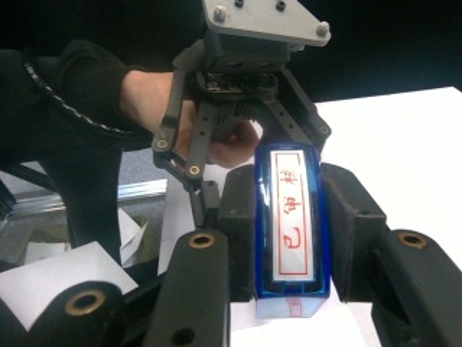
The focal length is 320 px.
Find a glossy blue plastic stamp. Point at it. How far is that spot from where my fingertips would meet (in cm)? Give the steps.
Where the fingertips would meet: pixel (284, 191), depth ≈ 11.2 cm
Glossy blue plastic stamp: pixel (292, 247), depth ≈ 8.3 cm
Forward = object depth - fingertip depth = 8.3 - 11.2 = -2.9 cm
Right of the fingertips ≈ 0.0 cm
Down from the fingertips ≈ 1.3 cm
Distance = sqrt(forward^2 + right^2 + down^2) = sqrt((-2.9)^2 + 0.0^2 + 1.3^2) = 3.2 cm
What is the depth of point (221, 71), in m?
0.191
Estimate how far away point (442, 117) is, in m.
0.478
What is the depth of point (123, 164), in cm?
155.1
